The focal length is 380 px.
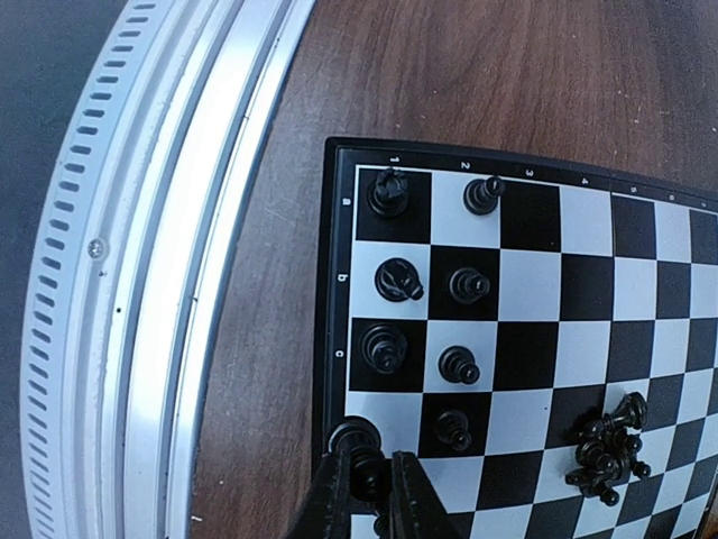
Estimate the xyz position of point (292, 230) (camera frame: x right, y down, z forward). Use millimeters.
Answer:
(-34, -16, 174)

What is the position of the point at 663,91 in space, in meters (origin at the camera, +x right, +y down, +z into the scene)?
(0.203, -0.119, 0.184)

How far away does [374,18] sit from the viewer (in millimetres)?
180

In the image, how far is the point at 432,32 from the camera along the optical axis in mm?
180

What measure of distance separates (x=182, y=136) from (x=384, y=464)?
0.17 metres

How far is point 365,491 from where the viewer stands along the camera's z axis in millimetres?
84

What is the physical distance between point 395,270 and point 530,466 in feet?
0.38

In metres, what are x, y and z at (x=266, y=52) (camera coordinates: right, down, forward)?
(-0.052, -0.114, 0.176)

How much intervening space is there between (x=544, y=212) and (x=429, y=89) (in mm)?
84

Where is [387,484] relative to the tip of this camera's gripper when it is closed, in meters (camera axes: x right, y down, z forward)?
(0.004, 0.000, -0.008)

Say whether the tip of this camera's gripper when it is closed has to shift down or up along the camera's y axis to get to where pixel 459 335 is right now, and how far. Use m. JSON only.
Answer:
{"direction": "up", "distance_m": 0.025}

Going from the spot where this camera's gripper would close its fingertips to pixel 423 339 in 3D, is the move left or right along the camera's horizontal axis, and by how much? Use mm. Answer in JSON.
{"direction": "right", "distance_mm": 23}

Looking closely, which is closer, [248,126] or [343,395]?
[343,395]

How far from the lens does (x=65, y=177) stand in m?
0.17

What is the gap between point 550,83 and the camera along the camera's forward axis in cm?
18.1

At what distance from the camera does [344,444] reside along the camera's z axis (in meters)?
0.11

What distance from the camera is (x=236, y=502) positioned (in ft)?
0.55

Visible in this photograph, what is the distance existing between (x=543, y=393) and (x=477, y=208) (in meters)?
0.09

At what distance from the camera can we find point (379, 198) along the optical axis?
0.14m

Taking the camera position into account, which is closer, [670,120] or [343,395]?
[343,395]

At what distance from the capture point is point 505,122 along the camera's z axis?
179 mm

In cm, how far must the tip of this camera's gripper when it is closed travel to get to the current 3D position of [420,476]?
2.0

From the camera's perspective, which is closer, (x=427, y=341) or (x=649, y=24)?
(x=427, y=341)

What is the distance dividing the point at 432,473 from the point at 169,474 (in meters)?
0.14

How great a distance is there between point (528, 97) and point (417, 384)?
0.16 meters
